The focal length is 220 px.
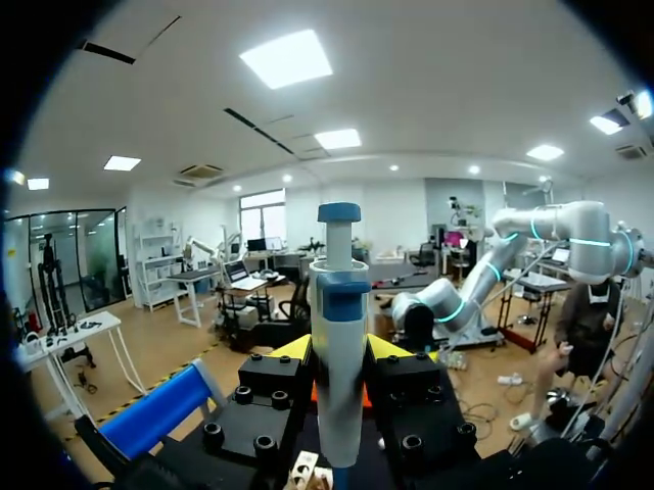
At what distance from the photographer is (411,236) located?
16.809 feet

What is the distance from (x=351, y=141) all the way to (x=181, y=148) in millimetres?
2537

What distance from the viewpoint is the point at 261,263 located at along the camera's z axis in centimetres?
553.5

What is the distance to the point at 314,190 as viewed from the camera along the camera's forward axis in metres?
5.464

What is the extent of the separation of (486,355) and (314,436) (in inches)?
81.44

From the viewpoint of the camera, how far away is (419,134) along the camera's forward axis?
8.774ft

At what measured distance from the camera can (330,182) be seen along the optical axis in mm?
5345

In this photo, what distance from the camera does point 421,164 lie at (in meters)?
3.937

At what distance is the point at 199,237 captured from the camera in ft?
15.364

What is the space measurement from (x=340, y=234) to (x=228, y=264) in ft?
7.541

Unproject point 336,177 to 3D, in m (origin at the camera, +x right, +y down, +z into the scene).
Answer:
(-0.035, -1.857, 4.888)

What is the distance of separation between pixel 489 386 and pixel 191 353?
117.87 inches

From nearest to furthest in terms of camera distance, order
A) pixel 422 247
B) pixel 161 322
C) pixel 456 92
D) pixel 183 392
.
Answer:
1. pixel 183 392
2. pixel 456 92
3. pixel 161 322
4. pixel 422 247

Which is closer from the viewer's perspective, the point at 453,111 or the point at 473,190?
the point at 453,111

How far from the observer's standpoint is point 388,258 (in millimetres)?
3673

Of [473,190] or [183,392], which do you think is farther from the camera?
[473,190]

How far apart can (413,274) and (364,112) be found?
6.408 feet

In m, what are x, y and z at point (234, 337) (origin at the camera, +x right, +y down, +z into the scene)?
(-1.260, 0.993, 2.298)

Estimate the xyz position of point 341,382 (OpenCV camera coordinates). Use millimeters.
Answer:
(2, 55, 83)

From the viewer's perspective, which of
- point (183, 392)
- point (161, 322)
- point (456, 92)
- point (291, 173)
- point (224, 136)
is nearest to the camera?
point (183, 392)

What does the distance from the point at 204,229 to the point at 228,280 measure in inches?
151.14

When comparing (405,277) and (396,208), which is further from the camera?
(396,208)

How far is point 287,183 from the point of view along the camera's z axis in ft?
16.637
